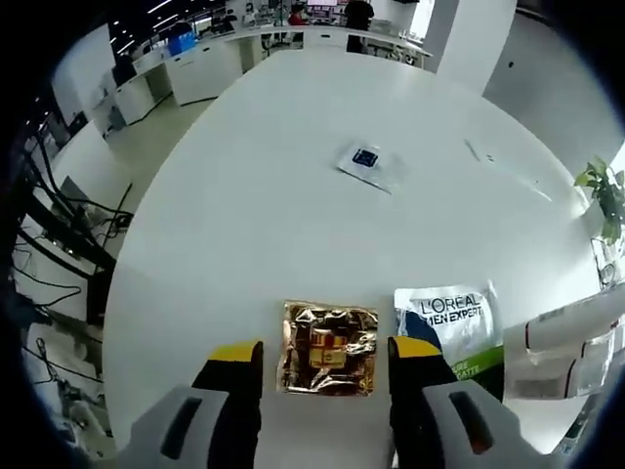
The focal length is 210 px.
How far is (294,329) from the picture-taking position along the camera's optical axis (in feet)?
0.403

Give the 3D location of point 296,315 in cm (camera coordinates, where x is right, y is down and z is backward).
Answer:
(-1.6, 4.3, -12.7)

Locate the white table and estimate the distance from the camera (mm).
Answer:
(263, 204), 171 mm

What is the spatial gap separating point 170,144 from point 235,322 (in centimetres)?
201.4

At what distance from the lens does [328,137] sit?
21.6 centimetres

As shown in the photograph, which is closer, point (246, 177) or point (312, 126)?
point (246, 177)

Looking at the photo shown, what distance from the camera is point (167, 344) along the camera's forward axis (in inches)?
4.56

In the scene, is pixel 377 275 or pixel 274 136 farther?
pixel 274 136

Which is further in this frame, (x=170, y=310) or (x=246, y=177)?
(x=246, y=177)

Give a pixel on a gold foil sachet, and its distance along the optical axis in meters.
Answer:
(329, 348), 0.119 meters

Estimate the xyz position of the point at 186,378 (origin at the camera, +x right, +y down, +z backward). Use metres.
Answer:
(-0.103, 0.099, -0.107)

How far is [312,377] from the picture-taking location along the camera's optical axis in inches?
4.34

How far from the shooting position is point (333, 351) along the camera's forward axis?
0.387 feet

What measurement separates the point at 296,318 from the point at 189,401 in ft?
0.280

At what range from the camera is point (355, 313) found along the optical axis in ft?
0.425

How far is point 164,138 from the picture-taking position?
53.28 inches

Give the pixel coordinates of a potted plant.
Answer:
(600, 196)

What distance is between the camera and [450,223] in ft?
0.577

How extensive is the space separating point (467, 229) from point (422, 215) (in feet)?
0.186

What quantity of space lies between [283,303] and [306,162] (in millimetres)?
137
